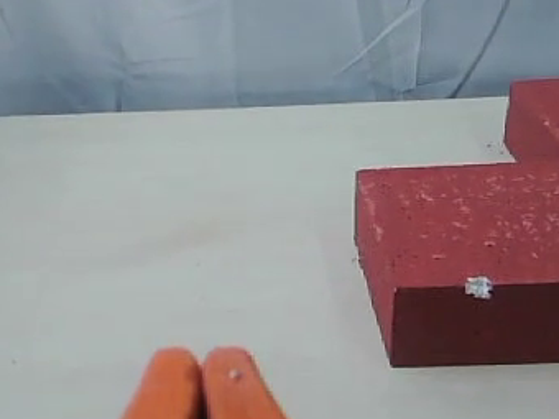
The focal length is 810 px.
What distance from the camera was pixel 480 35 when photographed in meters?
0.69

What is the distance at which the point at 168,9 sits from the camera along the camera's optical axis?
0.67 meters

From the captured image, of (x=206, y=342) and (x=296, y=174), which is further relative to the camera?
(x=296, y=174)

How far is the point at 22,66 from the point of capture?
69.3 cm

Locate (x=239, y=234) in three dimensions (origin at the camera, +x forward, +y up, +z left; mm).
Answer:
(521, -16, 26)

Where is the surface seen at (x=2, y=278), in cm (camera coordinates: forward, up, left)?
(47.8, -4.2, 16.8)

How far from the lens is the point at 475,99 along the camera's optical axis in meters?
0.70

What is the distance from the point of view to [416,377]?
1.345 feet

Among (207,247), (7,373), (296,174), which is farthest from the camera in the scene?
(296,174)

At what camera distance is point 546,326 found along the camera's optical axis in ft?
1.34

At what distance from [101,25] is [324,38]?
0.621 feet

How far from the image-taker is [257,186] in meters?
0.58

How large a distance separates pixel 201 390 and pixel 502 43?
2.113ft

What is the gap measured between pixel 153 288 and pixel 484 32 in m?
0.38

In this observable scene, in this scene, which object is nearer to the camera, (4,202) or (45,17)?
(4,202)

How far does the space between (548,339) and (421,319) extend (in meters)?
0.06

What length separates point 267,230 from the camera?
1.723ft
